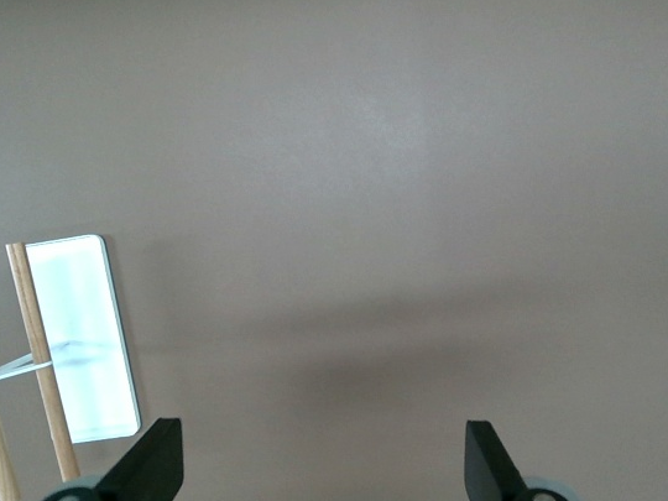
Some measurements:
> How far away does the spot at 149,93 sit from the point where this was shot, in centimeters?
53.4 centimeters.
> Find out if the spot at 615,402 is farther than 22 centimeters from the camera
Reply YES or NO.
YES
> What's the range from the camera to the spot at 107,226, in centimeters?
Approximately 55.4 centimeters.
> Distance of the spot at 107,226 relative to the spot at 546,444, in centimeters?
About 56.1 centimeters.
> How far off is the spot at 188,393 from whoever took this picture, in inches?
Approximately 22.4 inches.
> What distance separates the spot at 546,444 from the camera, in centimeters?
Depth: 53.9 centimeters.
